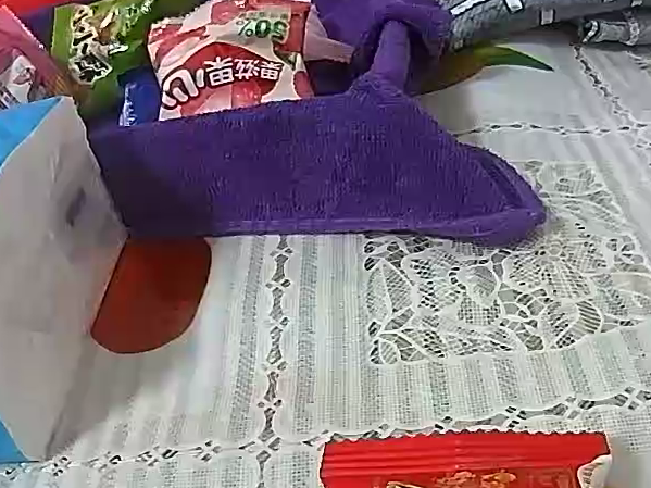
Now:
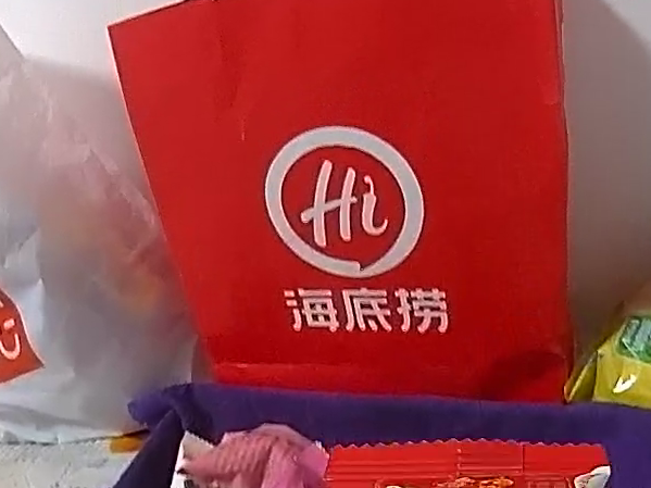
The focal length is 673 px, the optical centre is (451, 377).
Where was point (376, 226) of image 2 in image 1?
out of view
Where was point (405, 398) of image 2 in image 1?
out of view
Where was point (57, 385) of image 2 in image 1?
out of view
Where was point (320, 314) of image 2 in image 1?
out of view
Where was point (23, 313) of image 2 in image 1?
out of view
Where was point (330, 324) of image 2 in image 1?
out of view
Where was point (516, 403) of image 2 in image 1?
out of view
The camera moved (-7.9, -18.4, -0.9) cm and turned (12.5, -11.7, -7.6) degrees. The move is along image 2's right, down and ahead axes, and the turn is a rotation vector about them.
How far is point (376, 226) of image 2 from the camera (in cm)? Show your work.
Same point in image 1: out of view, so can't triangulate
Depth by eye ≈ 33.4 cm
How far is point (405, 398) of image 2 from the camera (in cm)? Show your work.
Same point in image 1: out of view, so can't triangulate
Depth by eye ≈ 38.7 cm
